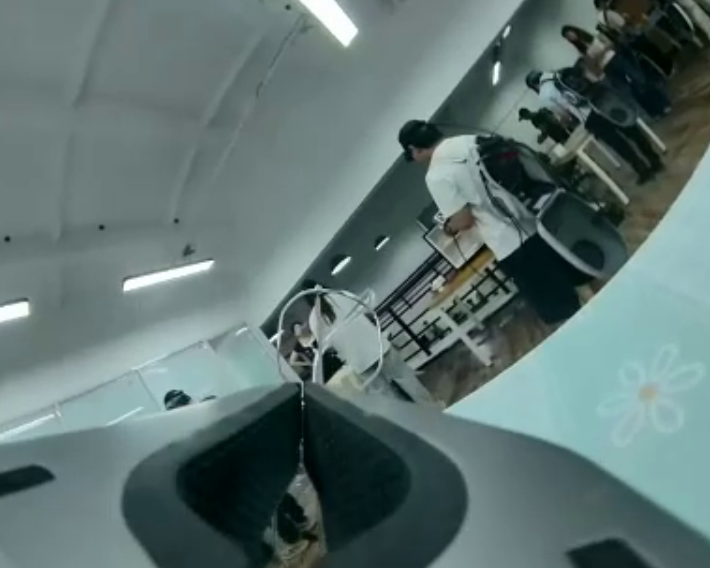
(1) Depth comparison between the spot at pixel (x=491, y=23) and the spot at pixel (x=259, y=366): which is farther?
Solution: The spot at pixel (x=259, y=366).
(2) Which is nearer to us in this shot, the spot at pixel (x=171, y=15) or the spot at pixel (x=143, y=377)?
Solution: The spot at pixel (x=171, y=15).
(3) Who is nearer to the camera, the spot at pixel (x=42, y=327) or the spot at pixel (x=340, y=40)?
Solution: The spot at pixel (x=340, y=40).
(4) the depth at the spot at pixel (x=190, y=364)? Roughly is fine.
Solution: About 337 centimeters.
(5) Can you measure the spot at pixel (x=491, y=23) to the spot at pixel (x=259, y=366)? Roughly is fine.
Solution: About 535 centimeters.
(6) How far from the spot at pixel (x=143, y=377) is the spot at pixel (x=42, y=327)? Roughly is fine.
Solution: About 157 centimeters.
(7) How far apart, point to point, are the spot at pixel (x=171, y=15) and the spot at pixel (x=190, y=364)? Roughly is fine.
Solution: About 392 centimeters.
